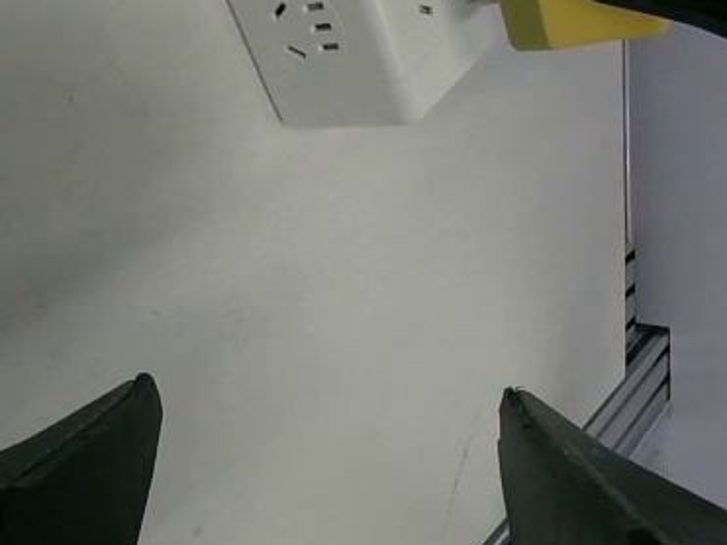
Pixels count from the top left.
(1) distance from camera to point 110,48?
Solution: 22.0 centimeters
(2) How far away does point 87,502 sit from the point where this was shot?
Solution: 10.9 centimeters
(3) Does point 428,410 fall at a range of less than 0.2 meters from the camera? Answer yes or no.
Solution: no
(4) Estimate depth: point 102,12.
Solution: 21.7 centimeters
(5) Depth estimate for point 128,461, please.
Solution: 12.9 centimeters
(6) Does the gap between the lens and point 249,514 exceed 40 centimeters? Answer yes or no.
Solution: no
